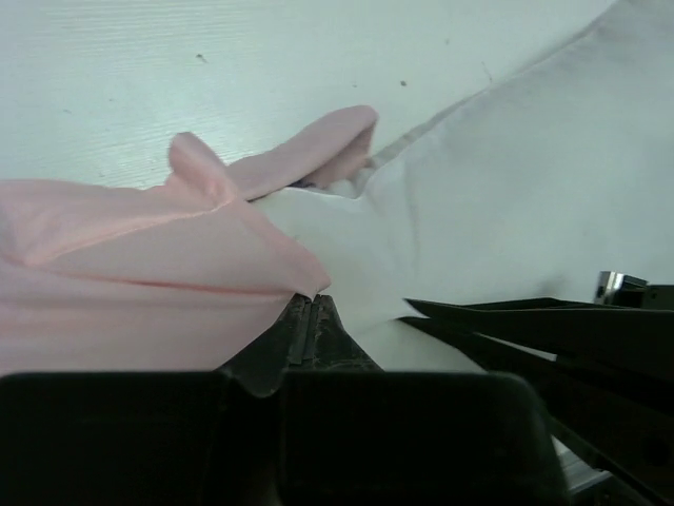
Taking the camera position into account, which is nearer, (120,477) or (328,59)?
(120,477)

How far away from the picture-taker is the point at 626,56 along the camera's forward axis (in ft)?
1.533

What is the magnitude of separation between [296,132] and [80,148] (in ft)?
0.623

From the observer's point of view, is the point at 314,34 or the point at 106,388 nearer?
the point at 106,388

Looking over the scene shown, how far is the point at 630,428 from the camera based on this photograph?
0.392 ft

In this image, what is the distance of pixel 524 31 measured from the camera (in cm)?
47.8

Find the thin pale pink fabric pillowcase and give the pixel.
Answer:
(138, 265)

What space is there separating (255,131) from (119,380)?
0.382 m

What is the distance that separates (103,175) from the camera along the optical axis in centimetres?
35.6

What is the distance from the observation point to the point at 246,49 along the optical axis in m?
0.390

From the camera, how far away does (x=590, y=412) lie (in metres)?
0.131

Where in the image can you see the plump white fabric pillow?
(527, 179)

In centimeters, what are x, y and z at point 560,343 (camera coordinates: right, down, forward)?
(8.1, 3.0, 14.3)

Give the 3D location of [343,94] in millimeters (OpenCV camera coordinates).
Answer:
(15, -165, 420)

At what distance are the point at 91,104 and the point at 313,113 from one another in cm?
19.8

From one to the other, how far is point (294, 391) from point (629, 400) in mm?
126

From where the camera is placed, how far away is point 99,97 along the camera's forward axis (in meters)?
0.356

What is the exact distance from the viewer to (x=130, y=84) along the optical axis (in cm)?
36.2

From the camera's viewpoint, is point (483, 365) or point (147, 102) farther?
point (147, 102)
